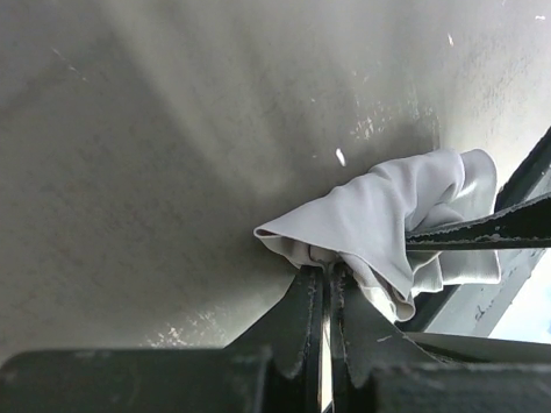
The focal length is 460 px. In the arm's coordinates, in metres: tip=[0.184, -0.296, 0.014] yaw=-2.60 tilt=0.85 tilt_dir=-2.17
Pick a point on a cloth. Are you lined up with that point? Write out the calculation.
Cloth: pixel (359, 225)
Where the gripper would land if lowered straight down: (326, 267)
Error right in the picture: about 0.001 m
Error up in the picture: about 0.021 m
Picture right, in the arm's axes = (cos(yaw), sin(yaw)) = (cos(-2.60), sin(-2.60)) = (-0.857, -0.516)
Picture up, in the arm's axes = (-sin(yaw), cos(yaw)) = (0.516, -0.857)
Move = error right * picture right + error up * picture up = 0.001 * (-0.857, -0.516) + 0.021 * (0.516, -0.857) = (0.010, -0.019) m
Target = tip + move = (0.184, -0.296) + (0.010, -0.019) = (0.194, -0.315) m
Length of the move = sqrt(0.010^2 + (-0.019)^2) = 0.021 m
Lined up (within 0.02 m)? 0.021 >= 0.02, so no
